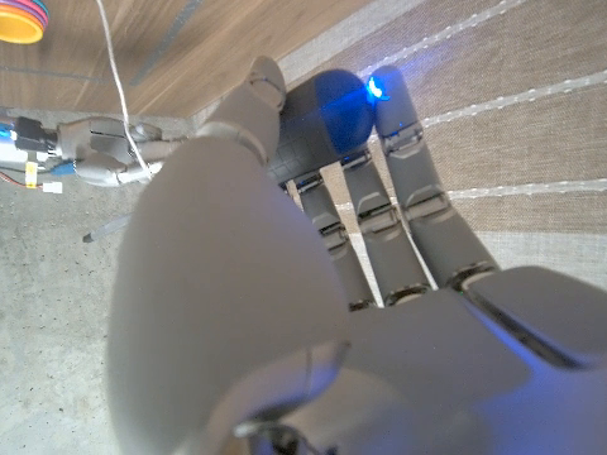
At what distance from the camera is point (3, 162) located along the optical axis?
29.4cm

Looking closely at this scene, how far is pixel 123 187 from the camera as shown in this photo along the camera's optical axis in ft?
2.682

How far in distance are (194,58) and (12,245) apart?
0.619 metres

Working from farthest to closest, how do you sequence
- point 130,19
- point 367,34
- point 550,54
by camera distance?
1. point 367,34
2. point 130,19
3. point 550,54

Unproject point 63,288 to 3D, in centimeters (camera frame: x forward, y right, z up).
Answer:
(68.8, -65.5, -15.4)

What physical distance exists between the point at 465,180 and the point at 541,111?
102 millimetres

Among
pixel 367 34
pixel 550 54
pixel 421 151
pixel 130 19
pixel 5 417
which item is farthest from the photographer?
pixel 5 417

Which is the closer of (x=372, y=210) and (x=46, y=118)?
(x=372, y=210)

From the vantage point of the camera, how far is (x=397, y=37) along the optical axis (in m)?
0.471

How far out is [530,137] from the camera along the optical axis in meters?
0.390

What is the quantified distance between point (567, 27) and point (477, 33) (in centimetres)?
8.8

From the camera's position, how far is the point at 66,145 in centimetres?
33.6

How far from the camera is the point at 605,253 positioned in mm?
358

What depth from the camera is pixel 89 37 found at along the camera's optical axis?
44.3 cm

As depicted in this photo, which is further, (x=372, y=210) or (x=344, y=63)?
(x=344, y=63)

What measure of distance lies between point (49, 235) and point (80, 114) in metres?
0.328

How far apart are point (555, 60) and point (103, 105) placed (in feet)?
3.039

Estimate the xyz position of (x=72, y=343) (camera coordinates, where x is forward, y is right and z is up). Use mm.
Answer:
(691, -637, -293)

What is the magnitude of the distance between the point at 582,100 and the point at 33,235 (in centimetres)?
106.3

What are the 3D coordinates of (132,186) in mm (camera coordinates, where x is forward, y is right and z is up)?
(836, -544, 119)

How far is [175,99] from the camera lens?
0.781m

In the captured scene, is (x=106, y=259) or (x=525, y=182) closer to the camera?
(x=525, y=182)

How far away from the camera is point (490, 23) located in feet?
1.321
